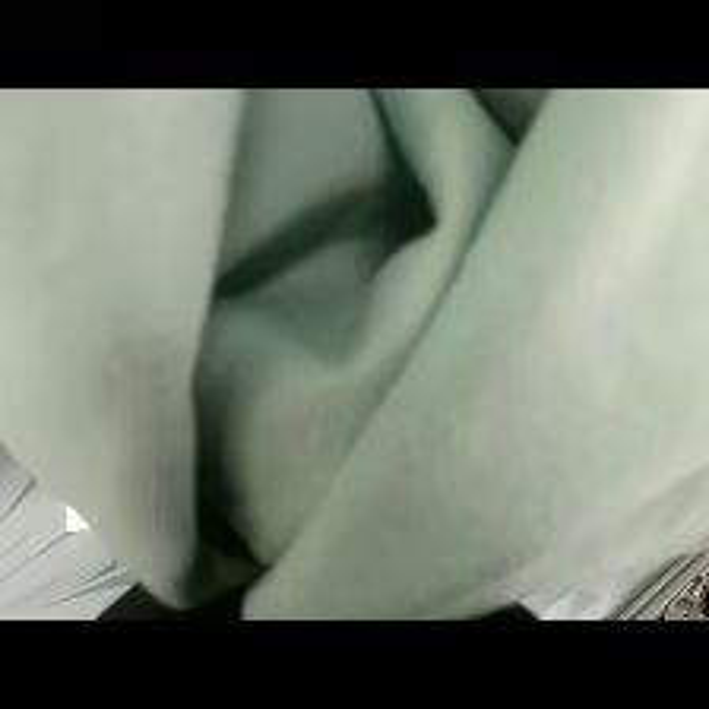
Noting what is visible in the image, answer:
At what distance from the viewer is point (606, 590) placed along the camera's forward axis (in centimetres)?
41.4

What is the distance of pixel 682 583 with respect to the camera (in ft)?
1.675

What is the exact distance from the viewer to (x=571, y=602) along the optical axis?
38.4 cm

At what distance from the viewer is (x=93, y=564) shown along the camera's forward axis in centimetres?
17.1

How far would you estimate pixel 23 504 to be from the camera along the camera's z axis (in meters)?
0.154

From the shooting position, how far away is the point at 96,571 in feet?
0.565

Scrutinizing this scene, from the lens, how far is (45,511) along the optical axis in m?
0.157

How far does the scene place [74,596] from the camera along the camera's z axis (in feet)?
0.558
